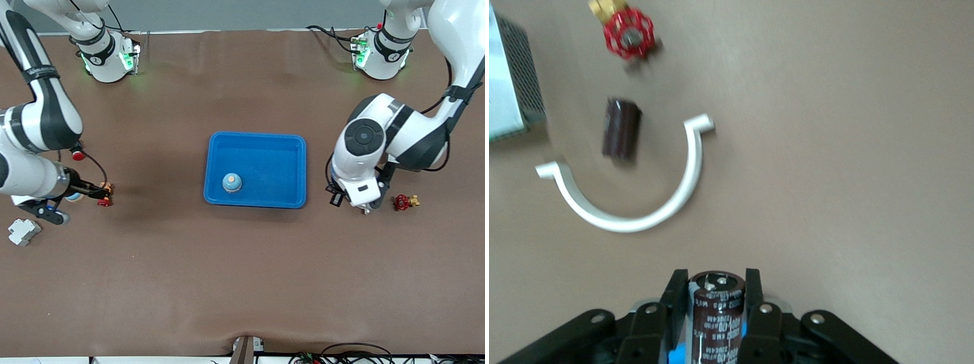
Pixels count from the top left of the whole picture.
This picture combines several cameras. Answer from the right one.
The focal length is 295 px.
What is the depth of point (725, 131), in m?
0.31
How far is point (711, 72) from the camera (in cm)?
31.3
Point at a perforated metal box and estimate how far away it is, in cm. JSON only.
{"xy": [508, 83], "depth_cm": 30.1}
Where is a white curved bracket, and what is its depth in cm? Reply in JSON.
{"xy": [630, 225], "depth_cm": 30.8}
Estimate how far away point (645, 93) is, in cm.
32.2
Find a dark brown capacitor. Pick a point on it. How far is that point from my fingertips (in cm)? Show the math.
Where the fingertips would meet: pixel (715, 296), depth ≈ 16.4 cm
Dark brown capacitor: pixel (714, 317), depth ≈ 13.5 cm
Forward = object depth - fingertip depth = 13.5 - 16.4 = -2.9 cm
Right of the fingertips ≈ 0.1 cm
Down from the fingertips ≈ -0.1 cm
Straight-line distance = √(forward² + right² + down²) = √((-2.9)² + 0.1² + (-0.1)²) = 2.9 cm
